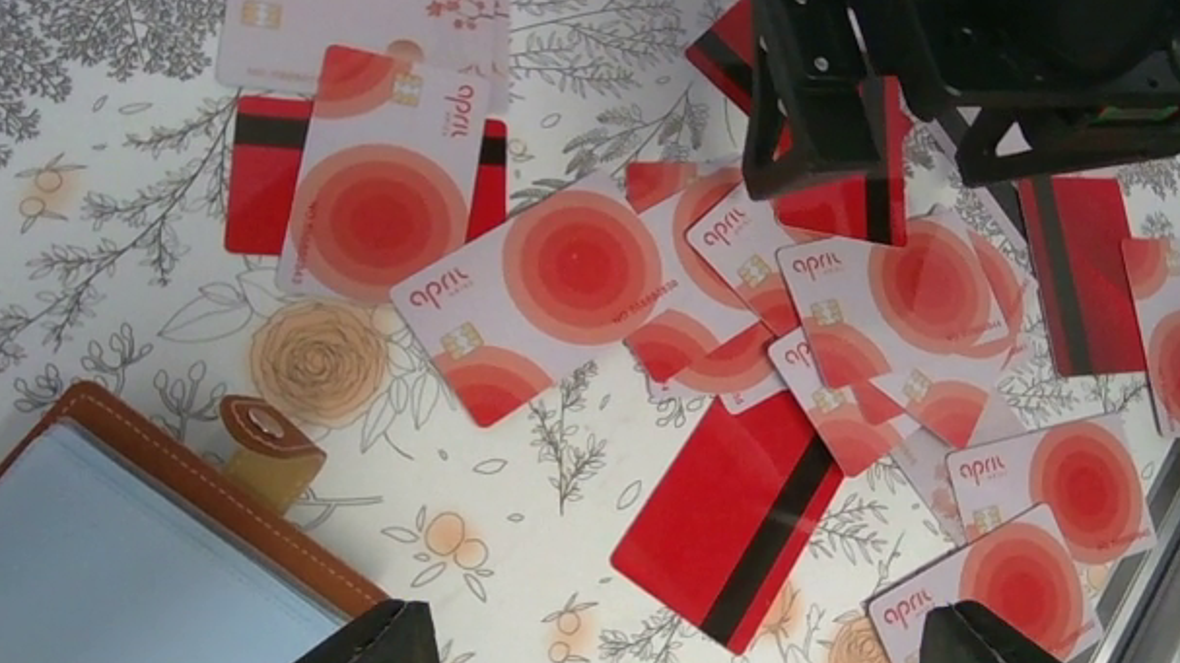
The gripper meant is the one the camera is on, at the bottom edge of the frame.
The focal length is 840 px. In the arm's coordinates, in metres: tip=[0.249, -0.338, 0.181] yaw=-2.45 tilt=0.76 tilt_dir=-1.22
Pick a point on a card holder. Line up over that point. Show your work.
Card holder: pixel (94, 599)
Where the gripper would land: (515, 606)
Gap right in the picture ≈ -0.106 m
Gap up in the picture ≈ 0.004 m
Picture right, in the arm's axes = (cos(yaw), sin(yaw)) = (cos(-2.45), sin(-2.45)) = (-0.770, -0.638)
Picture up, in the arm's axes = (-sin(yaw), cos(yaw)) = (0.638, -0.770)
Move = gap right · picture right + gap up · picture up = -0.106 · (-0.770, -0.638) + 0.004 · (0.638, -0.770) = (0.084, 0.065) m
New position = tip + move = (0.249, -0.338) + (0.084, 0.065) = (0.333, -0.273) m
Length of the move = √(0.084² + 0.065²) = 0.106 m
Lined up before the move (within 0.02 m)? 0.106 ≥ 0.02, so no
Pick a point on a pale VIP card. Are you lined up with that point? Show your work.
Pale VIP card: pixel (354, 14)
Where the gripper would land: (515, 606)
Gap right in the picture ≈ -0.063 m
Gap up in the picture ≈ 0.192 m
Picture right, in the arm's axes = (cos(yaw), sin(yaw)) = (cos(-2.45), sin(-2.45)) = (-0.770, -0.638)
Picture up, in the arm's axes = (-sin(yaw), cos(yaw)) = (0.638, -0.770)
Move = gap right · picture right + gap up · picture up = -0.063 · (-0.770, -0.638) + 0.192 · (0.638, -0.770) = (0.171, -0.108) m
New position = tip + move = (0.249, -0.338) + (0.171, -0.108) = (0.420, -0.446) m
Length of the move = √(0.171² + (-0.108)²) = 0.202 m
Lined up (within 0.02 m)? 0.202 ≥ 0.02, so no
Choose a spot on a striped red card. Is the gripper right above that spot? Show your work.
Striped red card: pixel (757, 512)
Where the gripper would land: (515, 606)
Gap right in the picture ≈ 0.080 m
Gap up in the picture ≈ 0.029 m
Picture right, in the arm's axes = (cos(yaw), sin(yaw)) = (cos(-2.45), sin(-2.45)) = (-0.770, -0.638)
Picture up, in the arm's axes = (-sin(yaw), cos(yaw)) = (0.638, -0.770)
Move = gap right · picture right + gap up · picture up = 0.080 · (-0.770, -0.638) + 0.029 · (0.638, -0.770) = (-0.043, -0.073) m
New position = tip + move = (0.249, -0.338) + (-0.043, -0.073) = (0.206, -0.411) m
Length of the move = √((-0.043)² + (-0.073)²) = 0.085 m
Lined up (within 0.02 m)? 0.085 ≥ 0.02, so no
